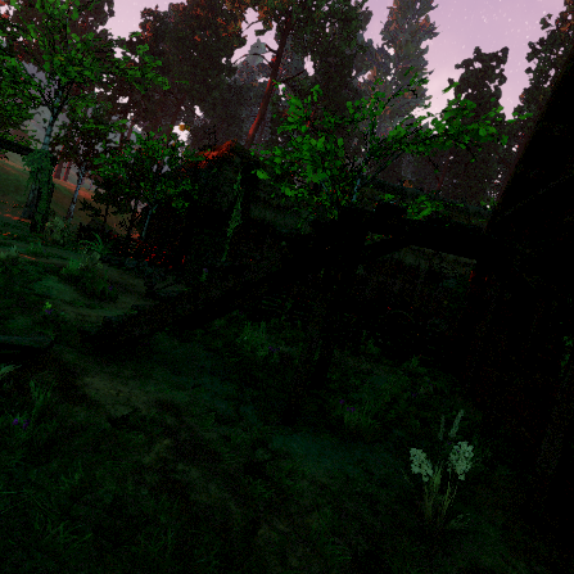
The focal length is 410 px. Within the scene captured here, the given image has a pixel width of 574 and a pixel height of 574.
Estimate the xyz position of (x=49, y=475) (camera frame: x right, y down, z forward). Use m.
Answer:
(-1.45, 1.14, 2.40)

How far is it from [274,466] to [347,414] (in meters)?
1.30

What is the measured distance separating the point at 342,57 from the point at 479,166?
23.6 metres

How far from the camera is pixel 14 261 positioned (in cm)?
705

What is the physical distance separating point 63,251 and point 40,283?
7.65m

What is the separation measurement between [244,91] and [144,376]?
6674 centimetres

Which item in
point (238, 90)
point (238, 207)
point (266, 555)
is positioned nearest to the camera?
point (266, 555)

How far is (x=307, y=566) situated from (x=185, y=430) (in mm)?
1373

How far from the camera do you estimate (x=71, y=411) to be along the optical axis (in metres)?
3.05

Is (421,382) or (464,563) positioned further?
(421,382)

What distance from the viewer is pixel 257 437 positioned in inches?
137

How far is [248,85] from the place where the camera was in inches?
2622

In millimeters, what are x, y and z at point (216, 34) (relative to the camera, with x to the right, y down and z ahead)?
(-10302, -36179, 57193)

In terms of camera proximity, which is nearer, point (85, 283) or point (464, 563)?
point (464, 563)

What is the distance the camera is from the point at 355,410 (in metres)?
4.41

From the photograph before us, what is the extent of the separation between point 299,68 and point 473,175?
3693cm

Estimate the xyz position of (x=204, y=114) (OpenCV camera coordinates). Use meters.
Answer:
(-12.15, -25.05, 58.26)

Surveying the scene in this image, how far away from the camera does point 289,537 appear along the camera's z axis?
2.56 metres

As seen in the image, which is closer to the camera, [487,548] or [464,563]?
[464,563]

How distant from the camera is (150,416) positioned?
132 inches

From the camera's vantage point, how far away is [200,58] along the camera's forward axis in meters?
59.6

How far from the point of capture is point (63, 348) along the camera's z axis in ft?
14.0

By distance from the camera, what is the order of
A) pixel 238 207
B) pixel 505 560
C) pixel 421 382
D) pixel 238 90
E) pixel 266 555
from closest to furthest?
1. pixel 266 555
2. pixel 505 560
3. pixel 421 382
4. pixel 238 207
5. pixel 238 90
